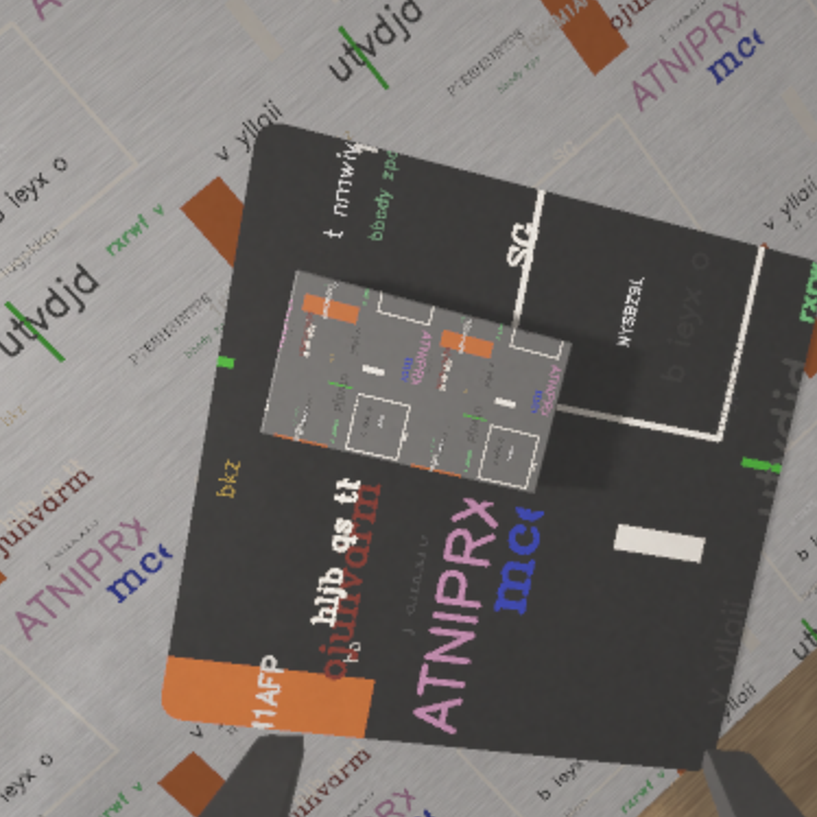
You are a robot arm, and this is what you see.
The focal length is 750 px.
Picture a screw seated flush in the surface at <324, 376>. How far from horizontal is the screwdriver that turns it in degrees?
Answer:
90
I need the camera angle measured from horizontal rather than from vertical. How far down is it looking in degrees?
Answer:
83
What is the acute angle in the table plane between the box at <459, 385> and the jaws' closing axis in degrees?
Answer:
12
